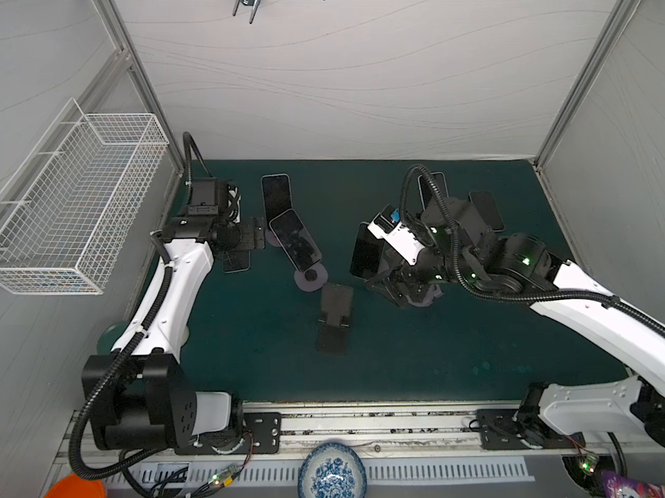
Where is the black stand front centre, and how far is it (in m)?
(335, 341), 0.871 m
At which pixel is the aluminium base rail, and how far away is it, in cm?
(553, 427), 62.9 cm
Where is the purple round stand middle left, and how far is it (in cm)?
(314, 278), 97.5 cm
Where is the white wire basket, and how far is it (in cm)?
(59, 224), 69.2 cm
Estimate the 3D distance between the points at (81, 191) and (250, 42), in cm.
51.2
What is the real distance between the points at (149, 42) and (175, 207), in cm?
45.5
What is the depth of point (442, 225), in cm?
48.7
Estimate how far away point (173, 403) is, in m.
0.41
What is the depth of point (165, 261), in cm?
52.5
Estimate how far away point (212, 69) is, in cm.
100.9
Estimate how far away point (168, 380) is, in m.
0.40
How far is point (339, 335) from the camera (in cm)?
87.1
